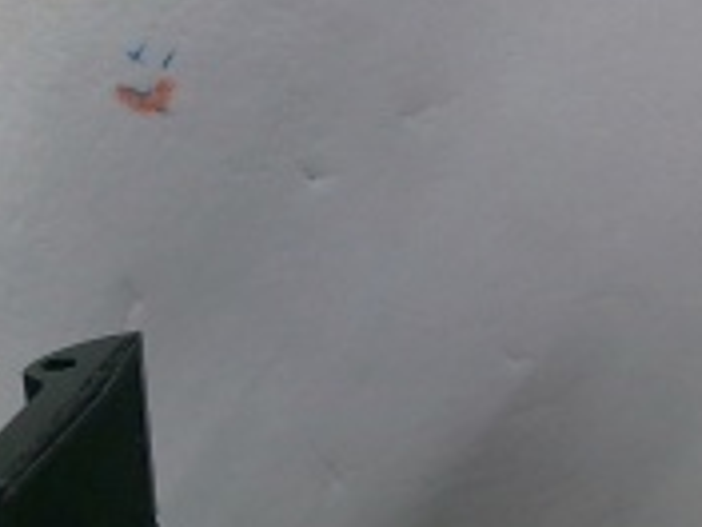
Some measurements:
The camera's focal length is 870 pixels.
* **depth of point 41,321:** 6.0 in
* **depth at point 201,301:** 5.8 in
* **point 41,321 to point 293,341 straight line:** 1.8 in
